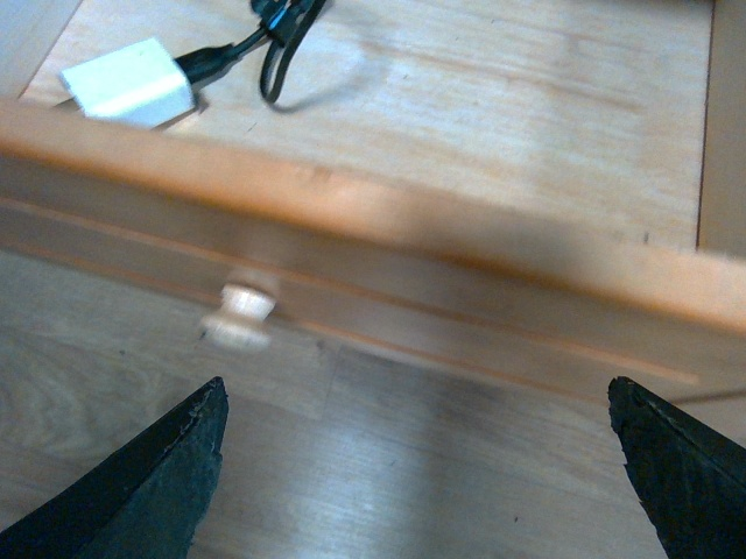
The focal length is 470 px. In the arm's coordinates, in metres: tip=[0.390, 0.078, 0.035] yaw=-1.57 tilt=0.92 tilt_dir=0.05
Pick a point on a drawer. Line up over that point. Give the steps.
Drawer: pixel (462, 139)
Spot straight below the gripper: (403, 458)
Gap right in the image ≈ 0.029 m
Gap up in the image ≈ 0.133 m
Image right, in the arm's axes = (cos(yaw), sin(yaw)) = (cos(-1.57), sin(-1.57)) = (0.001, -1.000)
Image up, in the arm's axes = (-sin(yaw), cos(yaw)) = (1.000, 0.001)
Move = gap right × image right + gap up × image up = 0.029 × (0.001, -1.000) + 0.133 × (1.000, 0.001) = (0.133, -0.029) m
Goal = tip + move = (0.390, 0.078) + (0.133, -0.029) = (0.523, 0.049) m
Length of the move = √(0.133² + (-0.029)²) = 0.136 m
Lined up before the move (within 0.02 m)? 0.136 ≥ 0.02, so no
